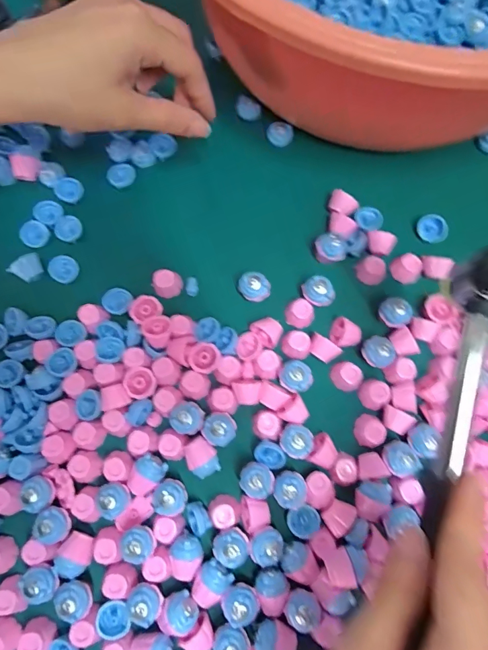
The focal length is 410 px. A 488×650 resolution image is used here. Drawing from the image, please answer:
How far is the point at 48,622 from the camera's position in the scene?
24.5 centimetres

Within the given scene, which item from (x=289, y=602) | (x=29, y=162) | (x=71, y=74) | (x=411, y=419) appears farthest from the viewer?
(x=29, y=162)

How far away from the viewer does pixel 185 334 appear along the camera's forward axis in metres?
0.28

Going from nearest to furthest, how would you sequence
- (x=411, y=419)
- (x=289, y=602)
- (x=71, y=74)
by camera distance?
(x=71, y=74) < (x=289, y=602) < (x=411, y=419)

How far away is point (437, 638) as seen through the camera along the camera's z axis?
15.0 cm

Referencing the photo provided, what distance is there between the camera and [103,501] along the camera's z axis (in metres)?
0.24

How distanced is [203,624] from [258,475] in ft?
0.29

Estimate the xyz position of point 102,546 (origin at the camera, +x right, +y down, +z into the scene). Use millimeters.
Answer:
(-85, 133, 247)

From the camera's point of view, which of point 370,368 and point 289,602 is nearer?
point 289,602

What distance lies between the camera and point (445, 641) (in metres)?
0.15

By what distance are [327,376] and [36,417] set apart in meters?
0.20

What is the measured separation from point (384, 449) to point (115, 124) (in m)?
0.26

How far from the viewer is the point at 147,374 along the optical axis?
27.4 cm

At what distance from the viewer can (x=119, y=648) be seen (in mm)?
234

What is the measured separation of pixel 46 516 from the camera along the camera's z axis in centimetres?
24.4

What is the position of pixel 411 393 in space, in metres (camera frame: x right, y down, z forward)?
(0.111, 0.046, 0.273)

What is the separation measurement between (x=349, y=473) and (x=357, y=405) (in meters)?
0.05

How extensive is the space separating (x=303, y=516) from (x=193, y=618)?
3.31 inches

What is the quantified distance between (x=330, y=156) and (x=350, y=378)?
0.588ft

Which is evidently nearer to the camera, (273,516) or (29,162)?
(273,516)

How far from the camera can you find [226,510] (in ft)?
0.83

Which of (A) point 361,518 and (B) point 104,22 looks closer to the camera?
(B) point 104,22

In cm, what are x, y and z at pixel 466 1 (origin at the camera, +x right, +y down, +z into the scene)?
(17.1, -24.9, 31.6)
